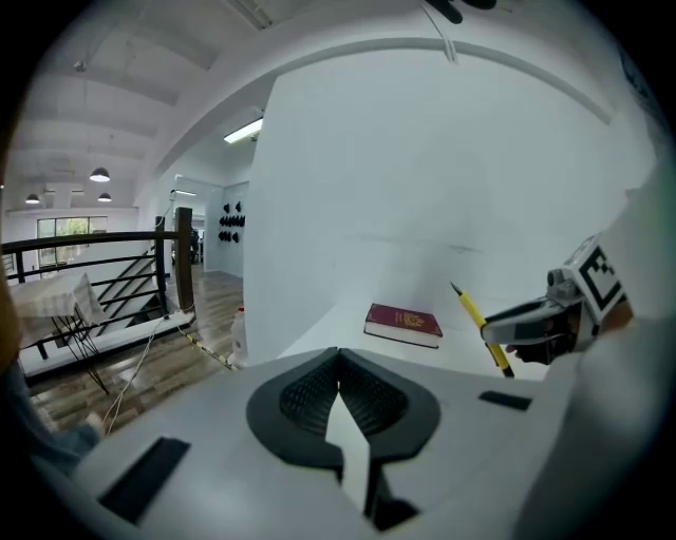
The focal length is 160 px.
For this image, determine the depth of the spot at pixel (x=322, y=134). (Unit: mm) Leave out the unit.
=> 573
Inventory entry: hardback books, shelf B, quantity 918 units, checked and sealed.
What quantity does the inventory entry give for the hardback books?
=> 918 units
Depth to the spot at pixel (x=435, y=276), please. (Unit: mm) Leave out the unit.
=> 504
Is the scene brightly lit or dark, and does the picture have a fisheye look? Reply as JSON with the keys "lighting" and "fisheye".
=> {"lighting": "bright", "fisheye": true}
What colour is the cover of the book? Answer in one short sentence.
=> The book's cover is dark red.
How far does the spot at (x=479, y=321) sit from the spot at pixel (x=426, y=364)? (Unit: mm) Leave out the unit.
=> 235
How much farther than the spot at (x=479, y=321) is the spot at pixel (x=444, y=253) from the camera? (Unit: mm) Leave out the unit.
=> 325
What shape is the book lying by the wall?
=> Rectangular
